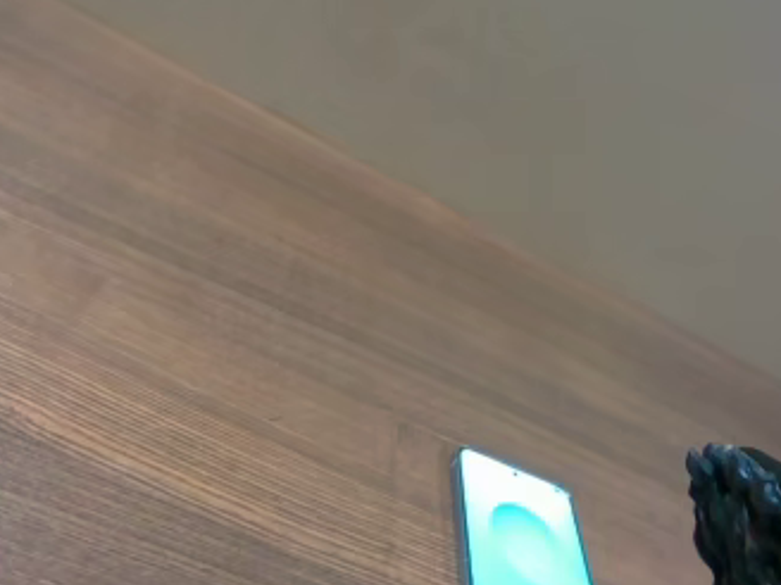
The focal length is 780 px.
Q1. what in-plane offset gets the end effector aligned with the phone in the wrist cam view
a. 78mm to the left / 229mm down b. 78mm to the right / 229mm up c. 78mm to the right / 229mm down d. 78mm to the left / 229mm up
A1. c

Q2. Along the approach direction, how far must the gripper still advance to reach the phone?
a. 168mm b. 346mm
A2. a

